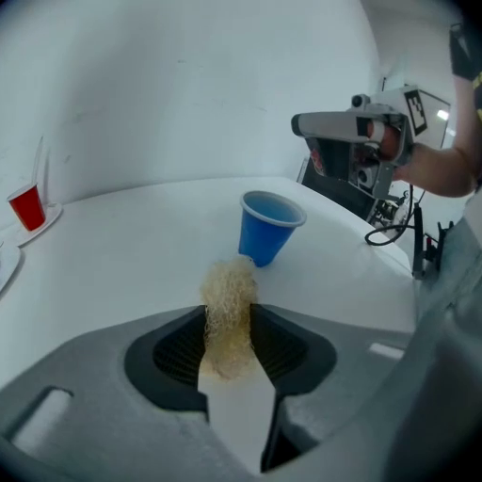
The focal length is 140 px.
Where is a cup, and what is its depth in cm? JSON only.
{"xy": [268, 227], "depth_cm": 13.6}
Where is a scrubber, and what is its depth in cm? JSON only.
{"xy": [228, 299], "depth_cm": 10.1}
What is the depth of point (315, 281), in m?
0.179
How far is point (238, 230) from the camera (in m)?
0.249
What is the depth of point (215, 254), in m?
0.197
